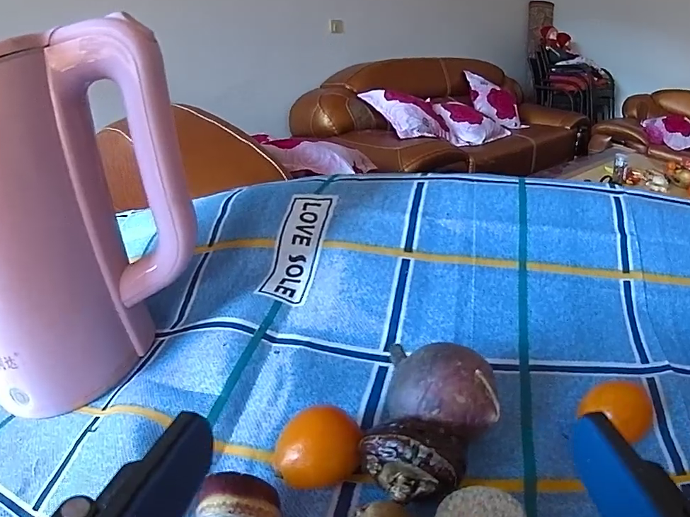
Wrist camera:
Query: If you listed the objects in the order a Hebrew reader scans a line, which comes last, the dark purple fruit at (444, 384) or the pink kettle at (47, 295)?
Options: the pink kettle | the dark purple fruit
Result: the pink kettle
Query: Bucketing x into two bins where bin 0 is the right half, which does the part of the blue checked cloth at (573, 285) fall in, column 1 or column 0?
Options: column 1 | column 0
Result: column 0
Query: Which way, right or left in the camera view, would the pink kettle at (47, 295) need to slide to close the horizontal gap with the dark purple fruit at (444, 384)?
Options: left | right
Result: right
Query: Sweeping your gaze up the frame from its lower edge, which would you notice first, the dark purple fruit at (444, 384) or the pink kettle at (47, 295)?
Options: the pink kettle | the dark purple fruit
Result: the dark purple fruit
